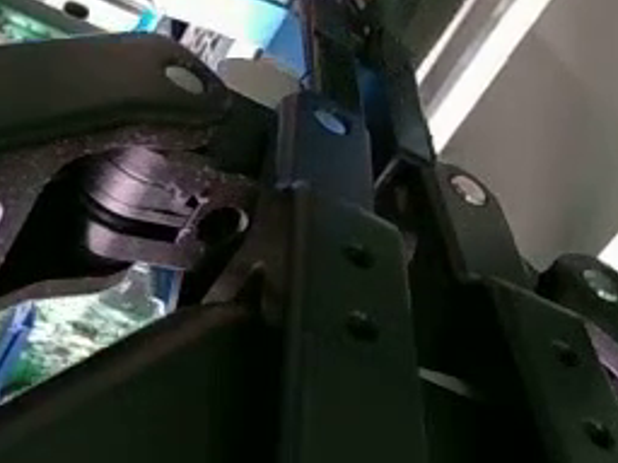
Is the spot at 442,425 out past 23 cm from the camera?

no

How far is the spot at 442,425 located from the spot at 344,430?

About 2.0 cm, straight-line.

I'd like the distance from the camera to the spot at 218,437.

Somewhere near 7.8 cm.

